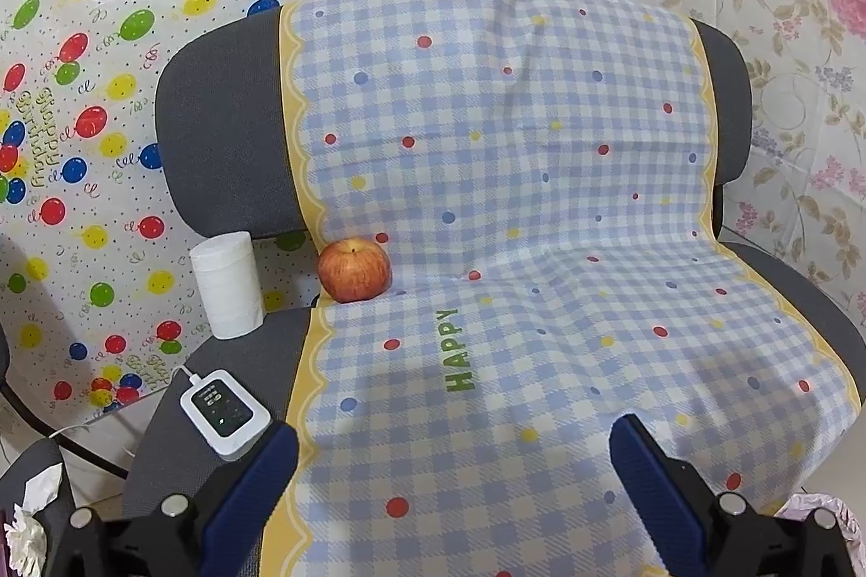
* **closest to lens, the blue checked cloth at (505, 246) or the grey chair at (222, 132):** grey chair
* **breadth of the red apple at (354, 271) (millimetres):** 82
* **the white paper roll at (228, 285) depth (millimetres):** 364
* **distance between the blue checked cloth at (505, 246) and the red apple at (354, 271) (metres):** 0.19
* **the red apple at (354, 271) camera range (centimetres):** 40
